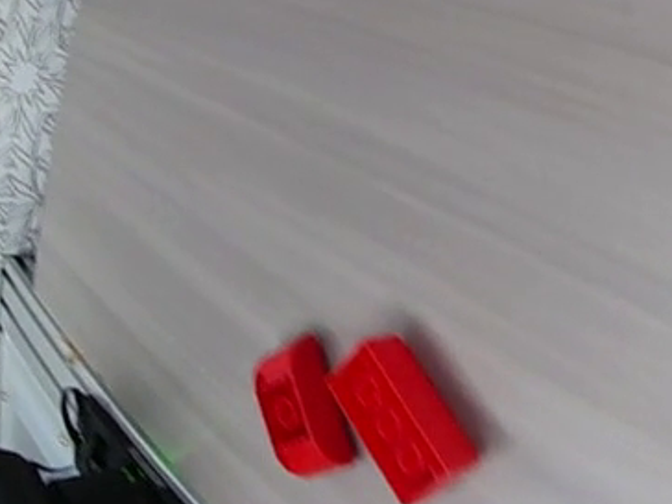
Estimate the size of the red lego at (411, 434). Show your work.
Actual size: about 6.3 cm
Opposite edges: (356, 351), (444, 484)
Apparent size = sqrt((444 - 356)^2 + (484 - 351)^2) = 159 px
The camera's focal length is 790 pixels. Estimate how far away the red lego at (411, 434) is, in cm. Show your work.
Depth = focal length * actual size / apparent size = 790 * 6.3 / 159 = 31.3 cm
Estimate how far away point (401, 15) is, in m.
0.32
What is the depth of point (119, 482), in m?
0.44
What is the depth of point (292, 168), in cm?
36.7
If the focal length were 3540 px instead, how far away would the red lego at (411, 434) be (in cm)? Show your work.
Depth = focal length * actual size / apparent size = 3540 * 6.3 / 159 = 140.3 cm
